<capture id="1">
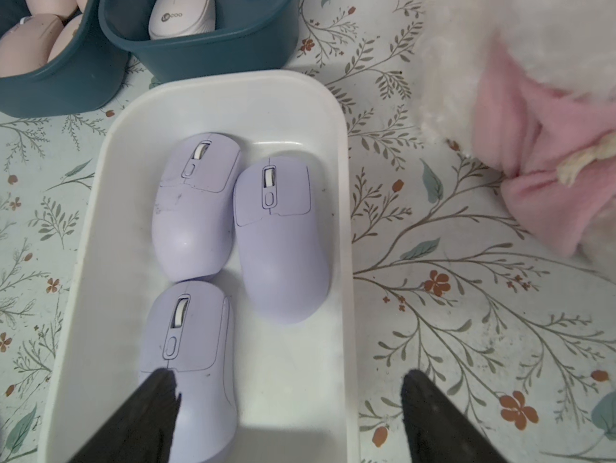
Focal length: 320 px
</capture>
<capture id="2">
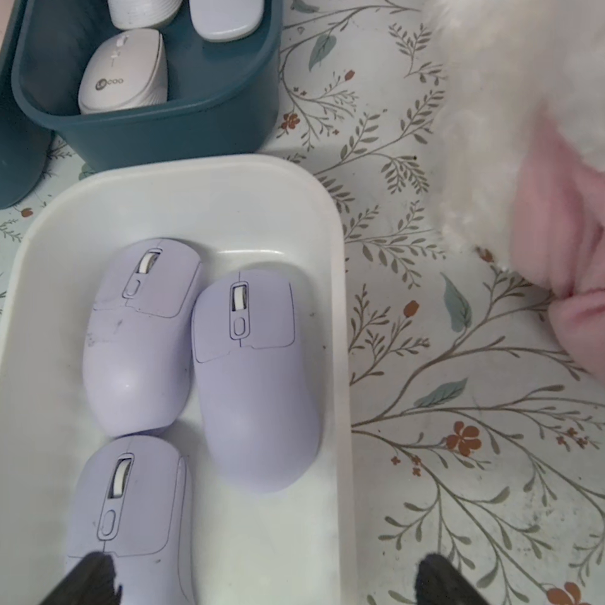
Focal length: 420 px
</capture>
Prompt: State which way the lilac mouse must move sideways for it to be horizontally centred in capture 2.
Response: right

